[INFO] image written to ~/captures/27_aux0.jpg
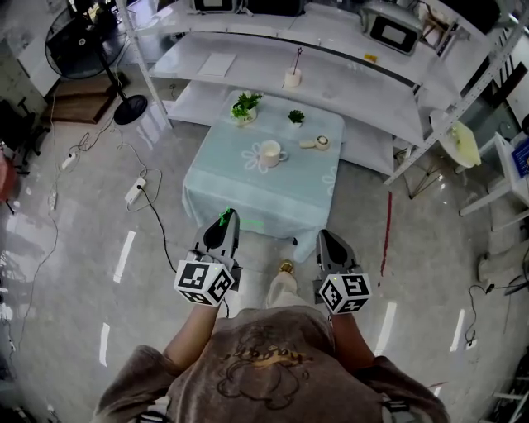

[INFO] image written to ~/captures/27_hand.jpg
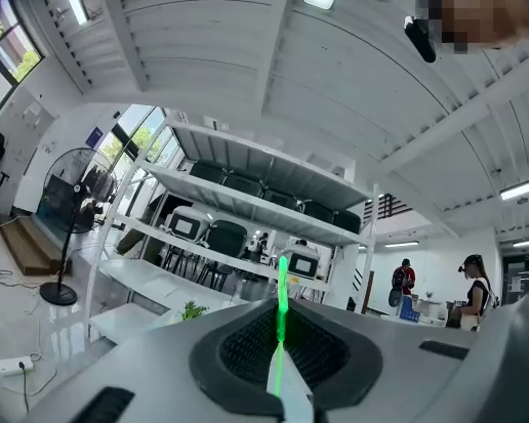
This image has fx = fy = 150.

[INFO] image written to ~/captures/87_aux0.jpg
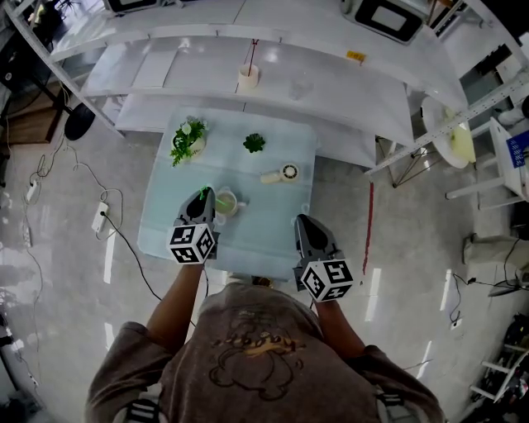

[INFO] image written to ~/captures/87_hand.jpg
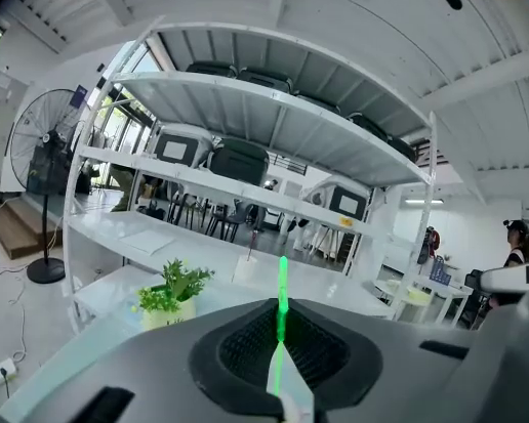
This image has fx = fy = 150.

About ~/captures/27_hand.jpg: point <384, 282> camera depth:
378 centimeters
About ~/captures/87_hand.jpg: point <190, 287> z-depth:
30 centimeters
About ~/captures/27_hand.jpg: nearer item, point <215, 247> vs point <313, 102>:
point <215, 247>
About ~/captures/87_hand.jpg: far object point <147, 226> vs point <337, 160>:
point <337, 160>
